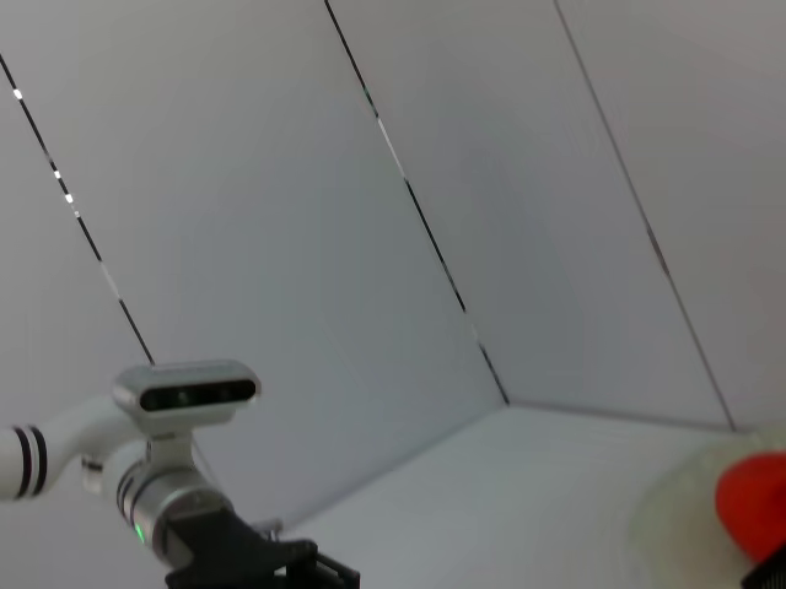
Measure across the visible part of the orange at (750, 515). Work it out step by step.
Real span: about 6.4 cm
Edges: (750, 455), (750, 557)
Span in the image = 557 - 455 = 102 px
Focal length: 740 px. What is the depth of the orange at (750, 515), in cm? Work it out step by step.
Depth = focal length * real span / span in the image = 740 * 6.4 / 102 = 46.4 cm
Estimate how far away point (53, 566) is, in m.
0.861
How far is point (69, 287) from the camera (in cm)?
86.7
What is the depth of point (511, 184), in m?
0.833
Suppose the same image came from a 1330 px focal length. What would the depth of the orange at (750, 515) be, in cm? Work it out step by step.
Depth = focal length * real span / span in the image = 1330 * 6.4 / 102 = 83.5 cm
